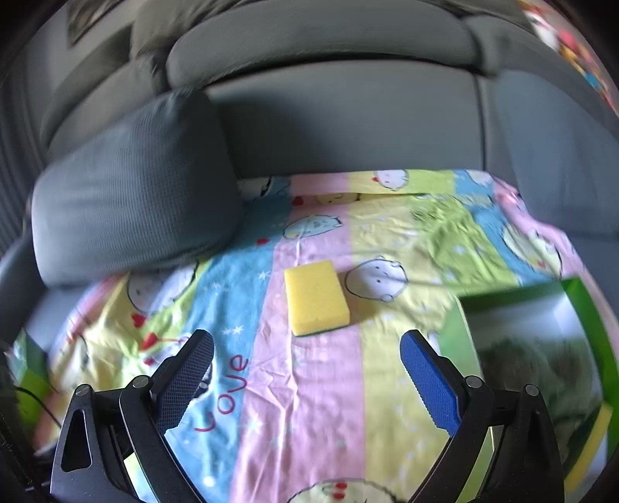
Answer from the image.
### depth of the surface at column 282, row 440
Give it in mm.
168

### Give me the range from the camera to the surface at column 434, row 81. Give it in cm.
34.3

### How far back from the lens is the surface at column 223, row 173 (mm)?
372

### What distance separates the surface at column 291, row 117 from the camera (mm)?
419

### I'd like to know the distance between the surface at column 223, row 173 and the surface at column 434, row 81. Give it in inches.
18.9

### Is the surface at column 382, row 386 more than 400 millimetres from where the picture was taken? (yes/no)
No

